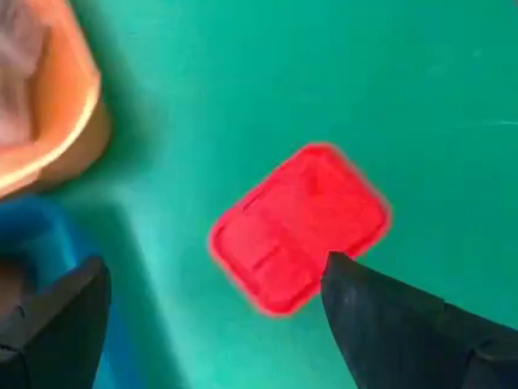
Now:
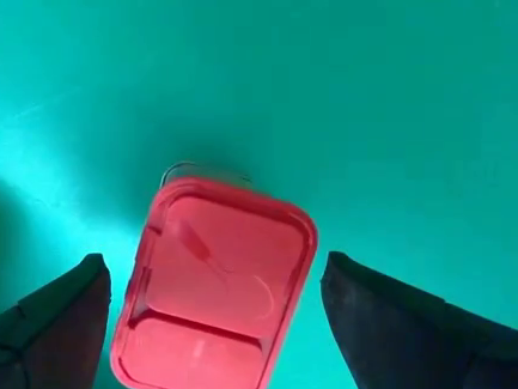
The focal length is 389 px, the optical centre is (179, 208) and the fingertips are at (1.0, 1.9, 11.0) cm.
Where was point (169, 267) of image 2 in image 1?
[284, 191]
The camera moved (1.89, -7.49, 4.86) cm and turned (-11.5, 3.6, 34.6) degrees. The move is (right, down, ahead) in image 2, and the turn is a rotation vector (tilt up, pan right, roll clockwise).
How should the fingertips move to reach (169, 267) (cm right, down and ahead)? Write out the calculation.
Match in image 1: (284, 191)
Lens distortion: small
With the camera's turn undone = (284, 191) rotated by (11.5, -3.6, -34.6) degrees = (211, 64)
Parallax in y = 64 − 267 = -203 px
Pixels from centre = 64 − 208 = -144 px
Depth = (focal length × move down − pixels from centre × move ahead) / parallax = (389 × (-7.49) − (-144) × 4.86) / (-203) = (-2913.61 − (-699.84)) / (-203) = -2213.77 / (-203) = 10.9 cm
Right of the camera = (x − centre x) × depth / focal length = (169 − 179) × 10.9 / 389 = -0.3 cm
Down from the camera = (y − centre y) × depth / focal length = (267 − 208) × 10.9 / 389 = 1.7 cm
From the fingertips = (right, down, depth) − fingertips = (-0.3, 1.7, 10.9) − (1.0, 1.9, 11.0) = (-1.3, -0.2, -0.1) cm
Between the fingers? yes
